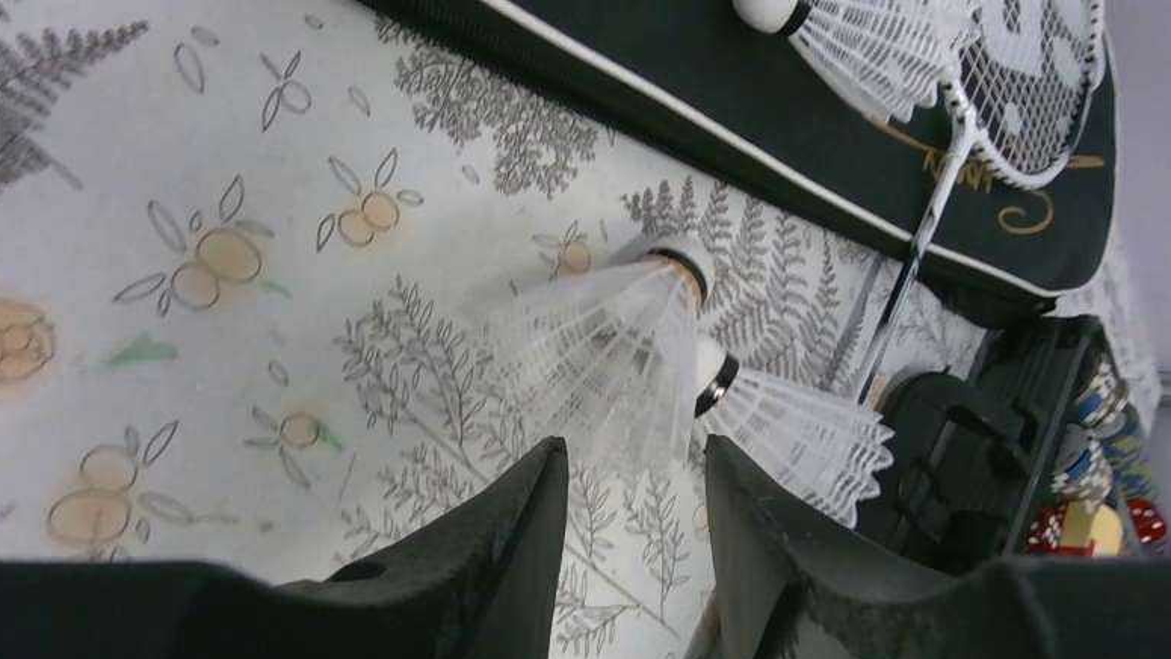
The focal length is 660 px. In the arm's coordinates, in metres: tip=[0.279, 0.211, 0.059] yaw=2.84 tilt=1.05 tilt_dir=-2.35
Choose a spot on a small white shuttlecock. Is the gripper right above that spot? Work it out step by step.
Small white shuttlecock: at (807, 434)
Going straight down, the gripper lands at: (518, 433)
Error right in the picture ≈ 0.092 m
Error up in the picture ≈ -0.004 m
Picture right, in the arm's axes = (cos(yaw), sin(yaw)) = (cos(2.84), sin(2.84)) = (-0.955, 0.297)
Picture up, in the arm's axes = (-sin(yaw), cos(yaw)) = (-0.297, -0.955)
Move = error right * picture right + error up * picture up = 0.092 * (-0.955, 0.297) + (-0.004) * (-0.297, -0.955) = (-0.087, 0.031) m
New position = tip + move = (0.279, 0.211) + (-0.087, 0.031) = (0.192, 0.242) m
Length of the move = sqrt((-0.087)^2 + 0.031^2) = 0.092 m
Lined up (within 0.02 m)? 0.092 >= 0.02, so no
